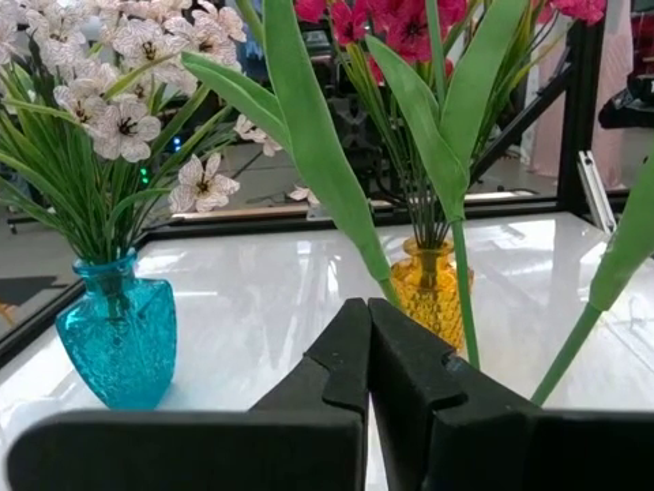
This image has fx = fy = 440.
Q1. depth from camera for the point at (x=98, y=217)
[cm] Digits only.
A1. 30.5

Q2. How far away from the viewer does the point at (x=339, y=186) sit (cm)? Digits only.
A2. 14.9

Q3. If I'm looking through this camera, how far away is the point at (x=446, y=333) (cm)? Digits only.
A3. 39.4

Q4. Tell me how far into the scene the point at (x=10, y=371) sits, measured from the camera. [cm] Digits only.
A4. 43.1

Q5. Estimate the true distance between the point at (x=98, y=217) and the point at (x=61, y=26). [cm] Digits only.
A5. 11.9

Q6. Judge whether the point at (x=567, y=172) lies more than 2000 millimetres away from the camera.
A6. No.

